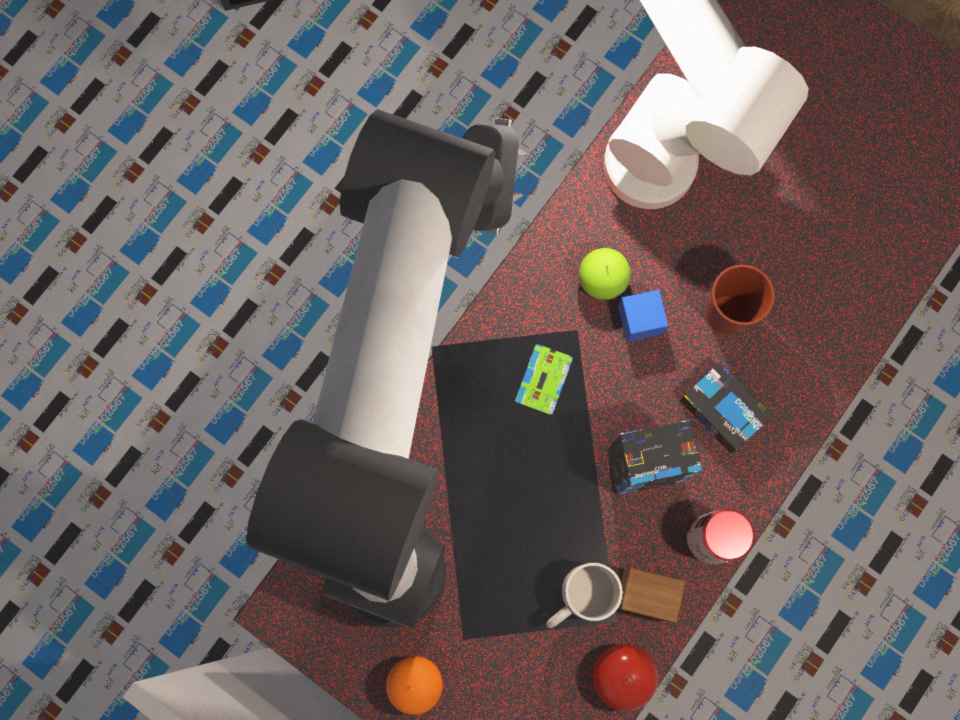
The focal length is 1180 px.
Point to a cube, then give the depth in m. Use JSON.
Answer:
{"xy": [643, 315], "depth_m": 1.591}

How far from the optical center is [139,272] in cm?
229.8

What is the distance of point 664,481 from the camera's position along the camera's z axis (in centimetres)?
150.8

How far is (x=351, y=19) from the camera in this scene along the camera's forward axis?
94.30 inches

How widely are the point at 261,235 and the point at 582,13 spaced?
2.582ft

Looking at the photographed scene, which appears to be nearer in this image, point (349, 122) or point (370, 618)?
point (370, 618)

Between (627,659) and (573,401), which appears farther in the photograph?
(573,401)

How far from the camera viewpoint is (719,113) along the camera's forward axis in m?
1.327

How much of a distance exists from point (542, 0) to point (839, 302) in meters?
1.063

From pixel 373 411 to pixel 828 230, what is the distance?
0.945 m

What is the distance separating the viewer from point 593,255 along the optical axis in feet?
5.262

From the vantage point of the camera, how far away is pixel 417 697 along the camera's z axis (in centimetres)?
148.6

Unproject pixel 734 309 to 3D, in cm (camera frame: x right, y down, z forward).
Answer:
(35.3, -7.0, 164.1)

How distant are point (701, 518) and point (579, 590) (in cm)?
18.9

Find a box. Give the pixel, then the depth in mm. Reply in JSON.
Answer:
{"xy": [726, 408], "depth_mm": 1577}

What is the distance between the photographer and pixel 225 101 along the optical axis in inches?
93.06

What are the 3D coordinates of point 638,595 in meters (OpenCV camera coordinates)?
(0.202, 0.300, 1.503)

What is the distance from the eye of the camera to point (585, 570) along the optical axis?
1.574m

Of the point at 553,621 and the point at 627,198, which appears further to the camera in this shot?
the point at 627,198
